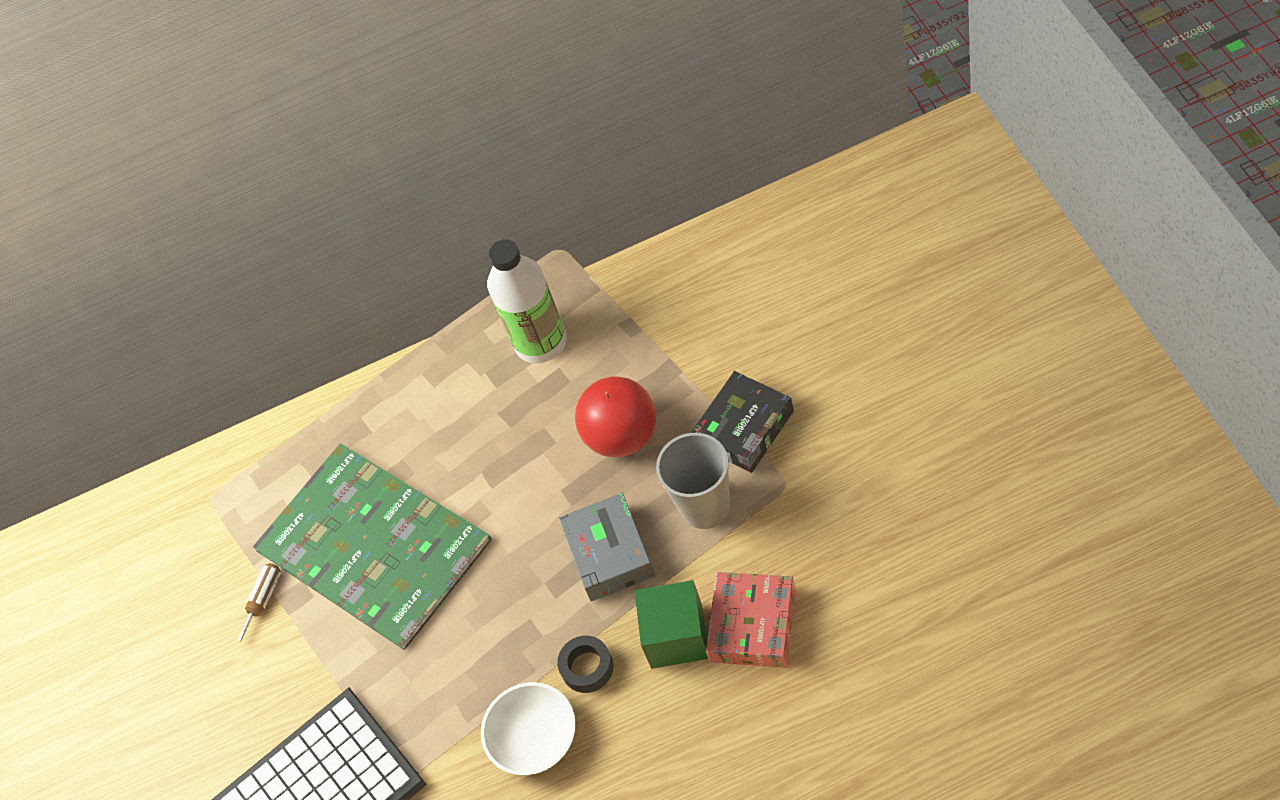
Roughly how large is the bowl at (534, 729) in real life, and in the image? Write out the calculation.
True size: about 8.9 cm
Endpoints: (481, 729), (574, 729)
Apparent size = 574 - 481 = 93 px
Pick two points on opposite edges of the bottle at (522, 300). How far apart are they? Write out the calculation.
True size: about 5.7 cm
Endpoints: (498, 311), (549, 289)
Apparent size = sqrt((549 - 498)^2 + (311 - 289)^2) = 56 px
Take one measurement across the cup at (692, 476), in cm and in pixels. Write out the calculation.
True size: about 9.3 cm
Endpoints: (691, 433), (694, 526)
Apparent size = sqrt((694 - 691)^2 + (526 - 433)^2) = 93 px
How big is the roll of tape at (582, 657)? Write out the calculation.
True size: about 5.6 cm
Endpoints: (573, 639), (598, 689)
Apparent size = sqrt((598 - 573)^2 + (689 - 639)^2) = 56 px
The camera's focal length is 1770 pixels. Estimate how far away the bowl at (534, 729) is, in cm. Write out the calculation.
Distance = focal length * true size / apparent size = 1770 * 8.9 / 93 = 169.4 cm
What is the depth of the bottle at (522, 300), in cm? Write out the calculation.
Distance = focal length * true size / apparent size = 1770 * 5.7 / 56 = 180.2 cm
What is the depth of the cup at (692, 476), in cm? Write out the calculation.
Distance = focal length * true size / apparent size = 1770 * 9.3 / 93 = 177.0 cm
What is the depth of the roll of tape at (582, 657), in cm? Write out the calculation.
Distance = focal length * true size / apparent size = 1770 * 5.6 / 56 = 177.0 cm
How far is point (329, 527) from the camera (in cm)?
183.5
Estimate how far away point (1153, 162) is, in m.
1.601
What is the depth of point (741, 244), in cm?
194.0
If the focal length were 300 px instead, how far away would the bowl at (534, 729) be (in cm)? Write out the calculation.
Distance = focal length * true size / apparent size = 300 * 8.9 / 93 = 28.7 cm
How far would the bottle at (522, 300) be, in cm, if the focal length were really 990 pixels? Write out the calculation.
Distance = focal length * true size / apparent size = 990 * 5.7 / 56 = 100.8 cm
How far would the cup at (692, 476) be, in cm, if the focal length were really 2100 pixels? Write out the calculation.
Distance = focal length * true size / apparent size = 2100 * 9.3 / 93 = 210.0 cm
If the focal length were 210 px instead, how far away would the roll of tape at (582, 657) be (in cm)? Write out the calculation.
Distance = focal length * true size / apparent size = 210 * 5.6 / 56 = 21.0 cm
